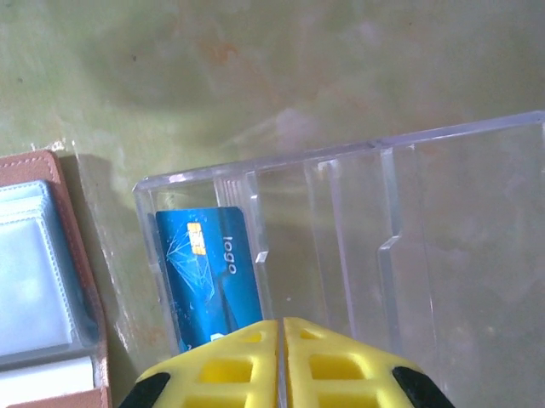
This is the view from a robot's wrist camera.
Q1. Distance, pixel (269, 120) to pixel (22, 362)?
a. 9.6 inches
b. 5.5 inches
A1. b.

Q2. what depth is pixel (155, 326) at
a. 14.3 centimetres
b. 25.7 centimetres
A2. a.

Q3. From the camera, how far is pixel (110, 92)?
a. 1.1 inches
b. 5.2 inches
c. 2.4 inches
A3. b.

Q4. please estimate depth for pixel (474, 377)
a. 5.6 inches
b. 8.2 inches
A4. a.

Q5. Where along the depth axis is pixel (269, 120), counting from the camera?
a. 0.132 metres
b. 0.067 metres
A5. a.

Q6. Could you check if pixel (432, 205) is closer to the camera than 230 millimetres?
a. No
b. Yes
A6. b.

